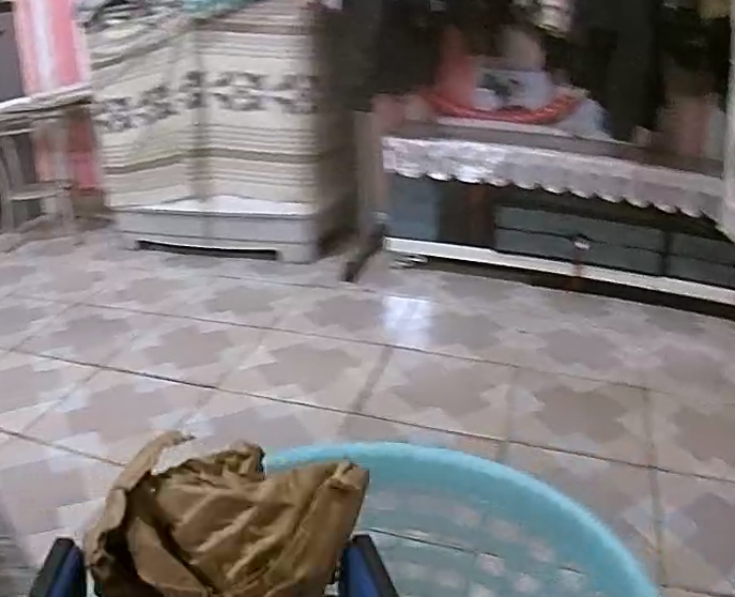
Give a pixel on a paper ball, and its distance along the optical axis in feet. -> (224,562), 0.3 feet
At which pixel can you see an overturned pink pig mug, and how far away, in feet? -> I can't answer that: there isn't an overturned pink pig mug in the photo.
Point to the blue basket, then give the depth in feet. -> (582,577), 0.9 feet
